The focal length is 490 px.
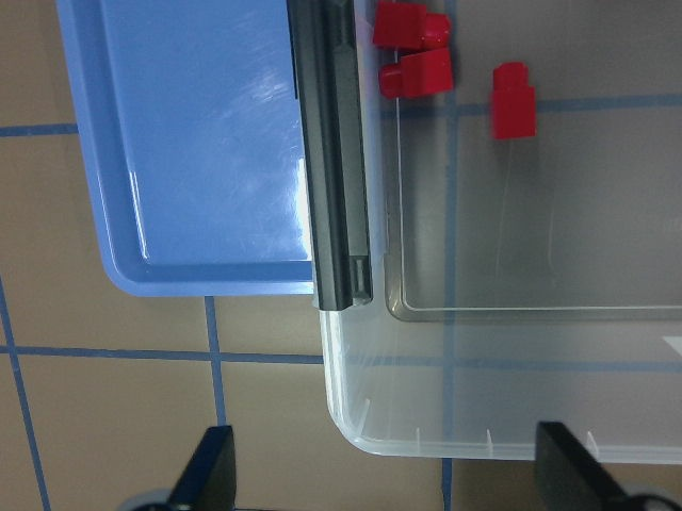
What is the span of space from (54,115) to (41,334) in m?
0.24

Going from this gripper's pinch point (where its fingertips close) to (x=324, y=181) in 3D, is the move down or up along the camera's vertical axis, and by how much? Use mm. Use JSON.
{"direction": "up", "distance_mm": 100}

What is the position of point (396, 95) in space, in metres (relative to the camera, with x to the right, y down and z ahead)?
(0.043, -0.131, 0.400)

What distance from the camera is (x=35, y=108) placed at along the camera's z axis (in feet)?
1.57

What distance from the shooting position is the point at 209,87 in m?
0.45

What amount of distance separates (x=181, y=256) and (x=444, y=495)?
14.55 inches

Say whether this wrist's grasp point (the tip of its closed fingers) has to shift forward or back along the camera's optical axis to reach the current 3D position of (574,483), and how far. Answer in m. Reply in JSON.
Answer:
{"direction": "back", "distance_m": 0.041}

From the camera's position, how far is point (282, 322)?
49.8 cm

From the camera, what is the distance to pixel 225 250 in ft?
1.60

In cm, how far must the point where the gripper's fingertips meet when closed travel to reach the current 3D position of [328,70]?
19.1

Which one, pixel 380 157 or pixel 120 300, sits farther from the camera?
pixel 120 300

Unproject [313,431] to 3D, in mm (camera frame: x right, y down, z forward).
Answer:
(-32, 185, 525)

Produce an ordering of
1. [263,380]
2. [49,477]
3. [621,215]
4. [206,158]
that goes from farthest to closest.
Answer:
[49,477] > [263,380] > [206,158] > [621,215]

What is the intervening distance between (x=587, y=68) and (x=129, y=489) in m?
0.65

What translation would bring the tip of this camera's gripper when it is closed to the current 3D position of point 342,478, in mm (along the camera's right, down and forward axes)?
(-14, 182, 374)

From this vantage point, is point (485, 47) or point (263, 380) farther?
point (263, 380)

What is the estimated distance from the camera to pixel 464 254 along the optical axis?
45.2 cm

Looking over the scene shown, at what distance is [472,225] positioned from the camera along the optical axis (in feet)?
1.46

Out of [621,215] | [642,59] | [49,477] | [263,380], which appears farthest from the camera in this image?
[49,477]

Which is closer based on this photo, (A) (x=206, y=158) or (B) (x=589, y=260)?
(B) (x=589, y=260)

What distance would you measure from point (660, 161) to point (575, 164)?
66mm

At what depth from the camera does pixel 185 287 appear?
0.47 m

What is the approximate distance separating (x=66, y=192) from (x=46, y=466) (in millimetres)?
342

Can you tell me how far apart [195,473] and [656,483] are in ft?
1.74

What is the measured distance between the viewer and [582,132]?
16.24 inches

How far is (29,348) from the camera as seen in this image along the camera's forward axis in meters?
0.55

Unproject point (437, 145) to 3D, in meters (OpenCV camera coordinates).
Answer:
(0.082, -0.098, 0.432)
